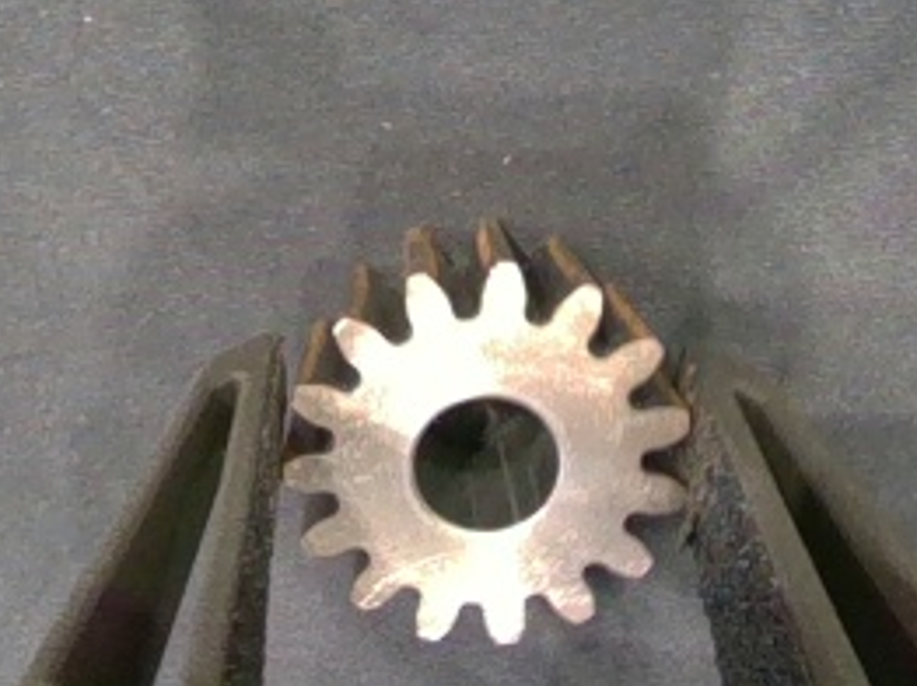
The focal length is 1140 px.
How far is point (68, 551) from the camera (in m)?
0.150
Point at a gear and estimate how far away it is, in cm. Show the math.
Position in the image: (502, 362)
Endpoints: (479, 602), (495, 260)
Size in pixels = √((495 − 479)² + (602 − 260)²) = 342 px
True size ≈ 3.7 cm
Depth = focal length × true size / size in pixels = 1140 × 3.7 / 342 = 12.3 cm
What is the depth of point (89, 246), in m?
0.135
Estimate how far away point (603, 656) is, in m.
0.155
